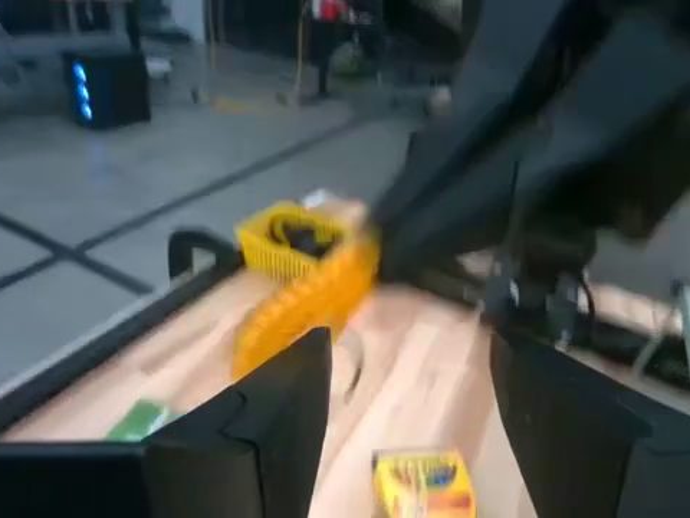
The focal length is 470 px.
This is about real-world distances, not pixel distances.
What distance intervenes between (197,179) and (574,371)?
293.3cm

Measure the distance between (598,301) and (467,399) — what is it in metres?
0.309

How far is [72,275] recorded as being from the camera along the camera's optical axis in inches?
75.65

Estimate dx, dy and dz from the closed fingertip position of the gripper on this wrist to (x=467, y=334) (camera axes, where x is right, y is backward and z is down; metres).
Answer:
(0.135, -0.457, 0.073)

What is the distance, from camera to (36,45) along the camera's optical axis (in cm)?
291.7

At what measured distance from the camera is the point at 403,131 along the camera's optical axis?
13.386 ft

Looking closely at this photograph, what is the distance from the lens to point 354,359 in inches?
20.06

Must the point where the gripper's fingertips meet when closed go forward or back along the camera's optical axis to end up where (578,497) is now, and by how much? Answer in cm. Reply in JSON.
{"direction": "back", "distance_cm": 4.0}

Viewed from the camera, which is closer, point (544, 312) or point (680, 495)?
point (680, 495)

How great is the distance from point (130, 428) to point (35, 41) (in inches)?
133.08

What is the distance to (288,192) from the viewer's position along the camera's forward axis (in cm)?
280.8

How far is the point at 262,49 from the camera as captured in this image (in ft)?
16.859

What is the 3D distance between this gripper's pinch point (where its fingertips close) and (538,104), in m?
0.070

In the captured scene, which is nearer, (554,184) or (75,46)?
(554,184)

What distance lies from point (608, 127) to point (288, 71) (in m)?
5.641

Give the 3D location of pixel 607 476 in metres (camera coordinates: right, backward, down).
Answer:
(0.036, -0.061, 0.030)

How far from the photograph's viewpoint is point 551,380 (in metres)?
0.075

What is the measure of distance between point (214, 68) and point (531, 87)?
562.2cm

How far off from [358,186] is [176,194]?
1.089m

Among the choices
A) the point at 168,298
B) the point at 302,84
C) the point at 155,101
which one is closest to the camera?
the point at 168,298

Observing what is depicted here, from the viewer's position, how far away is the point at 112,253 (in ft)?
6.819

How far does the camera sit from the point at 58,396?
1.416 ft

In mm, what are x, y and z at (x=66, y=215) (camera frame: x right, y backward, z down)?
(-1335, -2315, -211)

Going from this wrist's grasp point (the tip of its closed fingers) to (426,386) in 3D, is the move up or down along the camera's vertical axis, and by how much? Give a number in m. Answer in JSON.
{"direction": "down", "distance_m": 0.114}

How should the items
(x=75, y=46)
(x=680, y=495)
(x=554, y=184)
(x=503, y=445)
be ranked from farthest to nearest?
(x=75, y=46), (x=503, y=445), (x=554, y=184), (x=680, y=495)

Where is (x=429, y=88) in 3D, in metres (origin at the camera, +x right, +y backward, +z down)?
(0.874, -4.770, -1.758)

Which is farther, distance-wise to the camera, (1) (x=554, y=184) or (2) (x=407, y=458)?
(2) (x=407, y=458)
